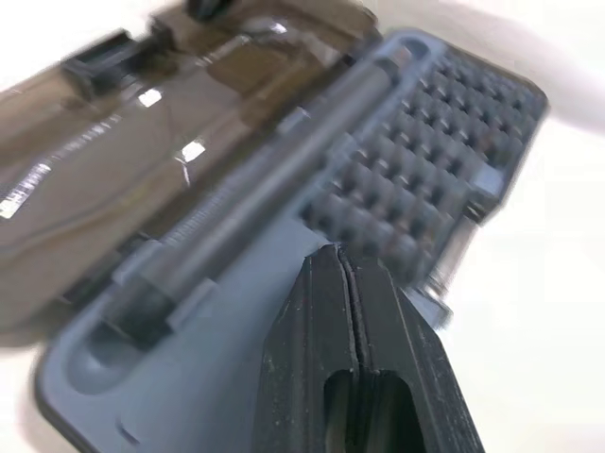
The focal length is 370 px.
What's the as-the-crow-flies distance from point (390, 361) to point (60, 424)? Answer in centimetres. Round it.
Around 8 cm.
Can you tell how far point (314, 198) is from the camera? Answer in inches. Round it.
Point (314, 198) sits about 6 in away.
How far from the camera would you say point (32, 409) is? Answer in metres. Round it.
It's about 0.09 m away.
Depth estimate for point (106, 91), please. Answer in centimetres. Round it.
The camera is 15 cm from point (106, 91).
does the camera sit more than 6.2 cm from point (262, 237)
yep
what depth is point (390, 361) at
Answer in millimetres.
Approximately 58 mm.
